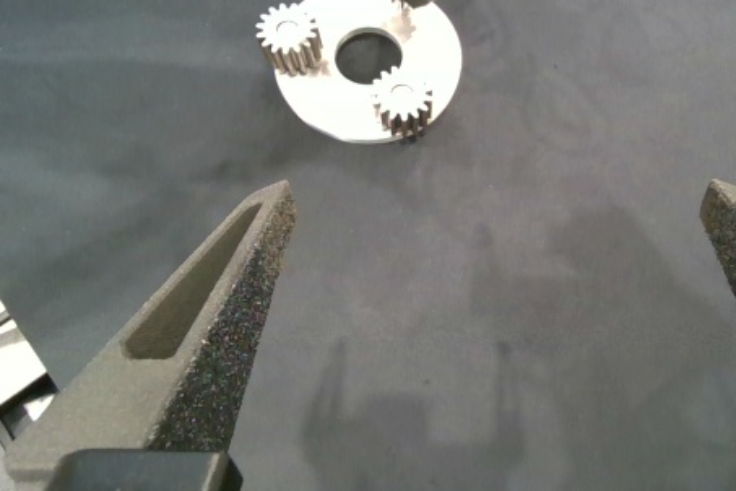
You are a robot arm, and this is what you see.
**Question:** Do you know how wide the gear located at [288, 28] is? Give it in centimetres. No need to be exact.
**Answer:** 4

